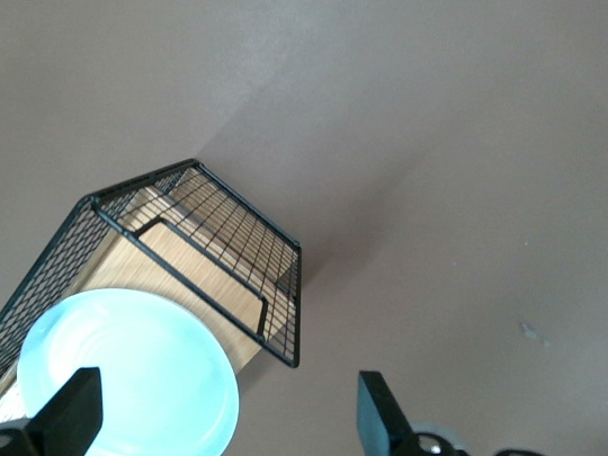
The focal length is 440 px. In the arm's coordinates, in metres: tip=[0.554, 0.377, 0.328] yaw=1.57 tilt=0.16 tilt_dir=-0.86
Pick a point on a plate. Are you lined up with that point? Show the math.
Plate: pixel (171, 402)
Spot straight below the gripper: (285, 209)
Offset right in the picture ≈ -0.089 m
Offset up in the picture ≈ -0.138 m
Picture right, in the arm's axes = (cos(yaw), sin(yaw)) = (cos(1.57), sin(1.57)) = (0.001, 1.000)
Picture up, in the arm's axes = (-sin(yaw), cos(yaw)) = (-1.000, 0.001)
Move = offset right × picture right + offset up × picture up = -0.089 × (0.001, 1.000) + (-0.138) × (-1.000, 0.001) = (0.138, -0.089) m
Target = tip + move = (0.554, 0.377) + (0.138, -0.089) = (0.692, 0.288) m
Length of the move = √(0.138² + (-0.089)²) = 0.164 m
Lined up (within 0.02 m)? 0.164 ≥ 0.02, so no
